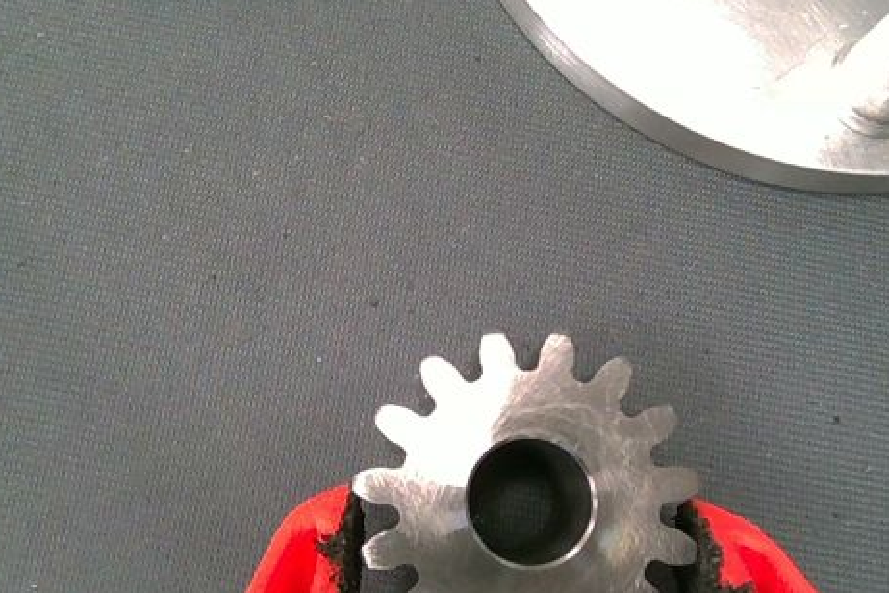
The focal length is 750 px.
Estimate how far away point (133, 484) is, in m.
0.11
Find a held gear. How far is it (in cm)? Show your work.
Pixel: (418, 501)
Edges: (370, 565), (655, 464)
Span in pixels = √((655 − 370)² + (565 − 464)²) = 302 px
Physical span ≈ 3.8 cm
Distance = focal length × physical span ÷ span in pixels = 750 × 3.8 ÷ 302 = 9.4 cm
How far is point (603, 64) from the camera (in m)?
0.12
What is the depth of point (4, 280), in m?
0.11
